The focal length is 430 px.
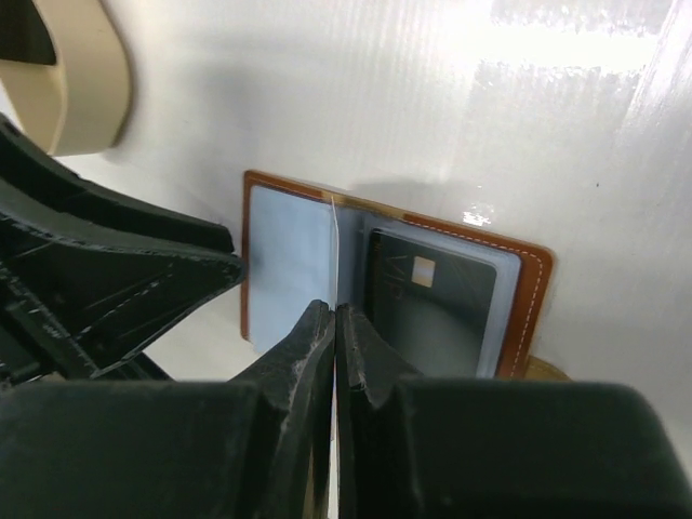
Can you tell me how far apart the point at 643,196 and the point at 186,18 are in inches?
8.70

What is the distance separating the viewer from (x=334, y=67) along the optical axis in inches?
6.84

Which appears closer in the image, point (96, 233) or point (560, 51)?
point (560, 51)

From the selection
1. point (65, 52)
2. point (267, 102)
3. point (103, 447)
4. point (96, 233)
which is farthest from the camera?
point (65, 52)

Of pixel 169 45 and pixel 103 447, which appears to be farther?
pixel 169 45

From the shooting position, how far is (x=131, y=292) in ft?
0.604

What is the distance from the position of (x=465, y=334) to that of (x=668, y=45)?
107mm

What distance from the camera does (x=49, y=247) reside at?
15.7cm

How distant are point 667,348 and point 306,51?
0.171m

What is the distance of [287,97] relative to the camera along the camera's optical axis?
192 mm

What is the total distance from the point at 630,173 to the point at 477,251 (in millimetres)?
52

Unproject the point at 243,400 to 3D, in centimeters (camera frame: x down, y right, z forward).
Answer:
(1.1, -0.8, 3.4)

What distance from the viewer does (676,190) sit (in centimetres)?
12.0

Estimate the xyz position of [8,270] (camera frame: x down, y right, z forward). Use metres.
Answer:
(0.005, -0.123, 0.152)

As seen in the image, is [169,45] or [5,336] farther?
[169,45]

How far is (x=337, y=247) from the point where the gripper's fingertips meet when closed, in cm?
4.4

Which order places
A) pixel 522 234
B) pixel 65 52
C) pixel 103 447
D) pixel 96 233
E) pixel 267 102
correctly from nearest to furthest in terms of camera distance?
1. pixel 103 447
2. pixel 522 234
3. pixel 96 233
4. pixel 267 102
5. pixel 65 52

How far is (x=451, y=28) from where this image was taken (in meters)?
0.144

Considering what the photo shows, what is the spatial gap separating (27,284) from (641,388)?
0.720 ft

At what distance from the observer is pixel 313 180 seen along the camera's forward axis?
195mm

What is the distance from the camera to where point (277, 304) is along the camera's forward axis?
0.228 m

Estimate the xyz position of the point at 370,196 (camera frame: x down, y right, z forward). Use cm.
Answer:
(-2.6, 0.9, 17.9)

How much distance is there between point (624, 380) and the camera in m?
0.141

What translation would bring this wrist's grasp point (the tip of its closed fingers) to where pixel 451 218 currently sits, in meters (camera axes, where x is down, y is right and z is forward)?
(-0.033, 0.041, 0.012)

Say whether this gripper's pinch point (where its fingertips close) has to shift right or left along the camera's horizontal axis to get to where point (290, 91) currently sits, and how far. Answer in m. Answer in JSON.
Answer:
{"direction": "left", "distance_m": 0.023}

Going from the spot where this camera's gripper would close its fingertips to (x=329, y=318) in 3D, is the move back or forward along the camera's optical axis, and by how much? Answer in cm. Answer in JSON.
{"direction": "back", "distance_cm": 2.8}

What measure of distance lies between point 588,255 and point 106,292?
18.4 centimetres
